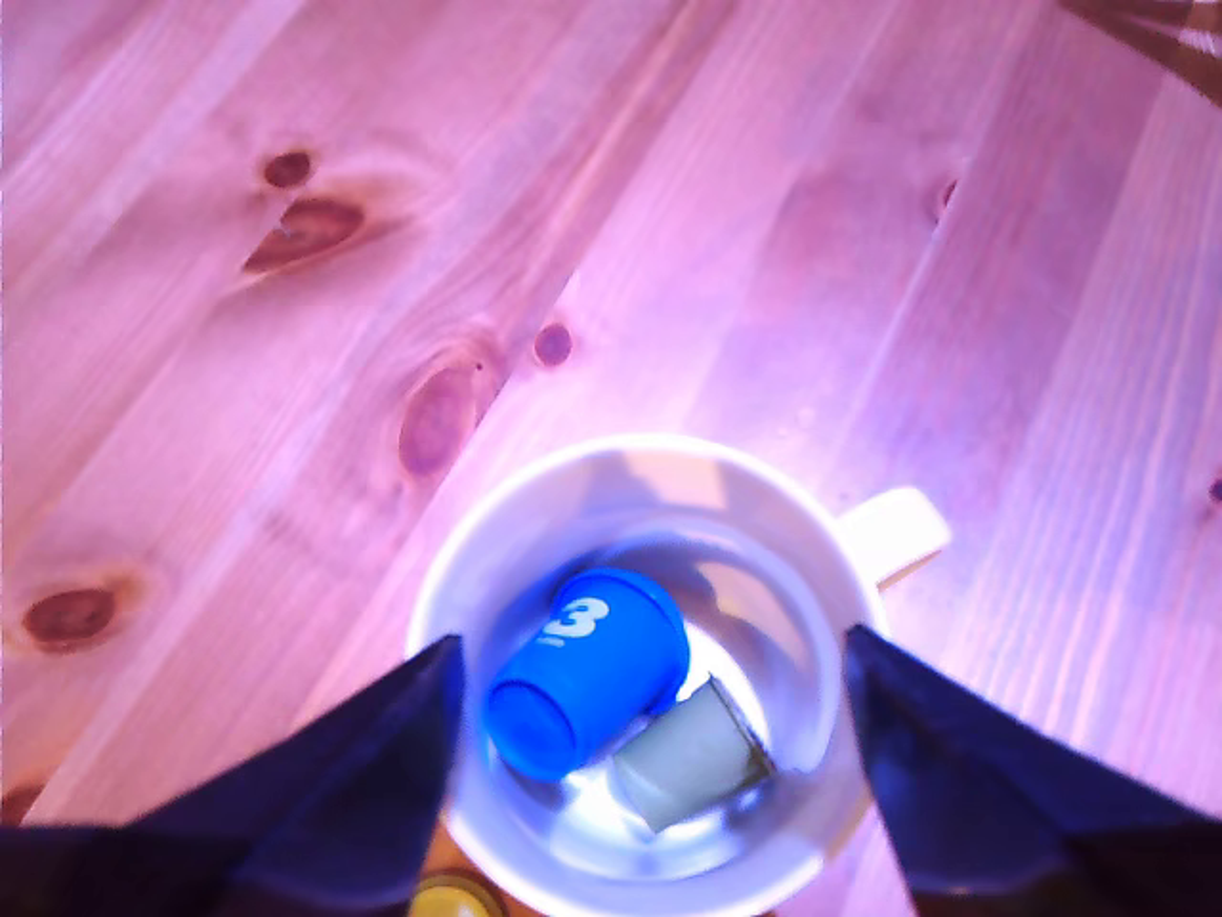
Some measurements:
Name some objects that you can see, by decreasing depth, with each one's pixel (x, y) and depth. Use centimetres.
white mug: [770, 585]; 18.0 cm
blue plastic cup: [613, 648]; 16.8 cm

